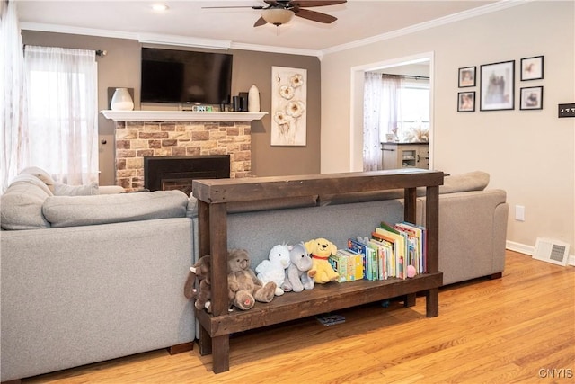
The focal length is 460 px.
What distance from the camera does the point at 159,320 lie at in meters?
2.28

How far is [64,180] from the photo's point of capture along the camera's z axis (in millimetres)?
5625

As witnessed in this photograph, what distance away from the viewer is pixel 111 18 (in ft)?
17.0

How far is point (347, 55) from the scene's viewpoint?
22.0 feet

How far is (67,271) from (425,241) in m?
1.96

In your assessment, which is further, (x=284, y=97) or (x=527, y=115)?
(x=284, y=97)

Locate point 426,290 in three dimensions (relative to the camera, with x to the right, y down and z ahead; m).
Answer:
(0.84, 0.60, 2.80)

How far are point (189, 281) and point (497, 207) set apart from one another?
236 cm

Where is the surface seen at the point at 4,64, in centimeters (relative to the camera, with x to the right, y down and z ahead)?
(-193, -87, 315)

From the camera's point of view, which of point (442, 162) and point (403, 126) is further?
point (403, 126)

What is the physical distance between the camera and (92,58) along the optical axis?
5695 millimetres

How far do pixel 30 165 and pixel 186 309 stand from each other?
13.1 feet

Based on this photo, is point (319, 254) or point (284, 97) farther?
point (284, 97)

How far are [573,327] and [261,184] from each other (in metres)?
1.97

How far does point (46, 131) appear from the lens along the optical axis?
550 cm

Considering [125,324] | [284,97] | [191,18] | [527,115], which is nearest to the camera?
[125,324]

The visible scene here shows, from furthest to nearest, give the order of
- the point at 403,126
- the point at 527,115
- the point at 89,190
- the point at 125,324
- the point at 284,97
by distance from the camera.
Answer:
the point at 403,126, the point at 284,97, the point at 527,115, the point at 89,190, the point at 125,324

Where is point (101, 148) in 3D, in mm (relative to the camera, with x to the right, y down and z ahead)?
(-2374, -552, 5895)

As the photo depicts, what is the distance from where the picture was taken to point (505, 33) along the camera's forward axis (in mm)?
4543

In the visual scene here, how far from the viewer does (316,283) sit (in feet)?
8.36

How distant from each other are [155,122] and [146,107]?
1.02ft

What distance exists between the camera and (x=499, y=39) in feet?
15.1

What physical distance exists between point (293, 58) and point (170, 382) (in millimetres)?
5799
